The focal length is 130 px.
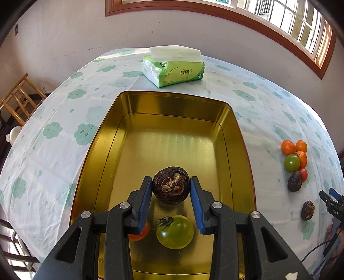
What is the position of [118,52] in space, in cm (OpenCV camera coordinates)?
(-23.2, -41.0, 44.2)

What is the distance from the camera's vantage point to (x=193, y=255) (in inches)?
4.45

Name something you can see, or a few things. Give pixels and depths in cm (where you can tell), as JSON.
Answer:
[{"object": "red tomato", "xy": [138, 234]}, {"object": "dark brown water chestnut", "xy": [171, 188]}, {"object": "green tomato", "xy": [175, 231], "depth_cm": 10.5}, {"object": "green tissue pack", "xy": [173, 67], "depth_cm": 25.4}, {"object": "gold tin", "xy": [172, 140], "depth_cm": 20.2}, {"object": "wooden chair", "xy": [19, 97]}]

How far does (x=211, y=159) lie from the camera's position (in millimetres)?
188

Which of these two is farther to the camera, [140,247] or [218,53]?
[218,53]

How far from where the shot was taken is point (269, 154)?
0.667 ft

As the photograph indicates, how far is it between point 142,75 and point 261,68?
2.418ft

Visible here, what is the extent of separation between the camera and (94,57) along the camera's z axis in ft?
2.374

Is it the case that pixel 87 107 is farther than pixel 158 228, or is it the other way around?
pixel 87 107

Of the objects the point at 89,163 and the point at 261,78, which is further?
the point at 261,78

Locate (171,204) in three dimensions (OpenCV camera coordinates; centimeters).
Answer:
(0.0, 5.3, 11.5)

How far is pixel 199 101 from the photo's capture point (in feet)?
0.640

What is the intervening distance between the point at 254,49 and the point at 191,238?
886 mm

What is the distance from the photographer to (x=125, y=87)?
27.6 centimetres

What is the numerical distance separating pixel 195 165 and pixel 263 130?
0.189m

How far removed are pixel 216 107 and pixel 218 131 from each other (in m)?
0.044

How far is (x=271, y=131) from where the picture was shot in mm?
241

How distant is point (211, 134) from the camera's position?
0.215 m
